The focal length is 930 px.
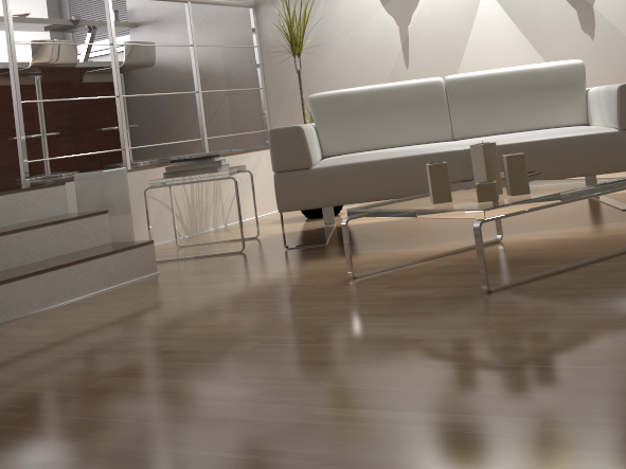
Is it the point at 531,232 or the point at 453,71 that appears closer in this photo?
the point at 531,232

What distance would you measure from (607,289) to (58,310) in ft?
6.54

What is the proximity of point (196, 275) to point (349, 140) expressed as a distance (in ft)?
4.18

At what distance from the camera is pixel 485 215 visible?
289cm

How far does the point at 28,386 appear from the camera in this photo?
2481 millimetres

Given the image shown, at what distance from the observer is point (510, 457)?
1.61 m

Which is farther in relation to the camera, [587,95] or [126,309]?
[587,95]

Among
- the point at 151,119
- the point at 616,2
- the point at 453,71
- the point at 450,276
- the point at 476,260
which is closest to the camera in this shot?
the point at 450,276

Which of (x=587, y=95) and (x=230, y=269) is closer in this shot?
(x=230, y=269)

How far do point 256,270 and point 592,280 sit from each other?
1.51 metres

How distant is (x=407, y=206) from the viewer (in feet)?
10.7

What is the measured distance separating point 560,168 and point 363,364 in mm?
2244

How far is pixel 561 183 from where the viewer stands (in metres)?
3.38

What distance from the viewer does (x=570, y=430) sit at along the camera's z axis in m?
1.69

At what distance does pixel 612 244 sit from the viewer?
3.49 m

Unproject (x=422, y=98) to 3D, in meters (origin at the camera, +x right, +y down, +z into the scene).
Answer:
(0.58, -0.71, 4.85)

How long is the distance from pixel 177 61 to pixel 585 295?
4718 mm

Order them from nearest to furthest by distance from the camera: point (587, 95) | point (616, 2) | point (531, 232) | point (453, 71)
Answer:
1. point (531, 232)
2. point (587, 95)
3. point (616, 2)
4. point (453, 71)

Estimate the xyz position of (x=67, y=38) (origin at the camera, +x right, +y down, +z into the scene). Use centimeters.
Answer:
(-204, -161, 751)

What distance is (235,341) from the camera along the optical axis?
270 cm

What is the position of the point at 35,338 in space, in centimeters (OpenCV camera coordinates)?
(-90, 33, 311)

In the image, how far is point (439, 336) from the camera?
2460 millimetres

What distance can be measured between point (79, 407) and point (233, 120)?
4592mm
